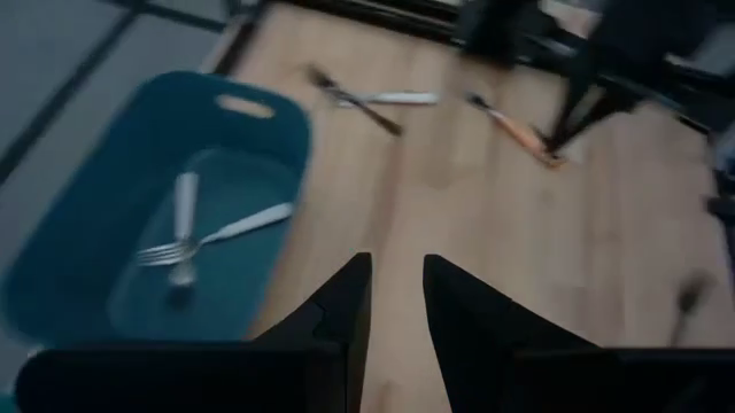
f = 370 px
Is the pixel column number of the teal bin at (83, 296) lower than that of the image's centre column? -> yes
If the image were mirrored left to right before planning, on which side, left or right, would the teal bin at (83, 296) appear? -> right
To look directly at the fork at (167, 254), should a person facing the camera head-on turn right or left? -> right
